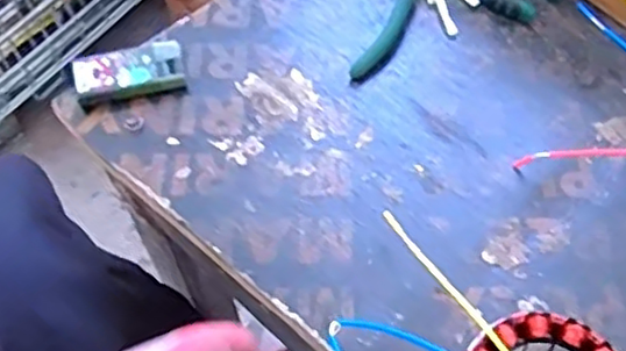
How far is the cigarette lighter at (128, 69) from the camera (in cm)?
48.6
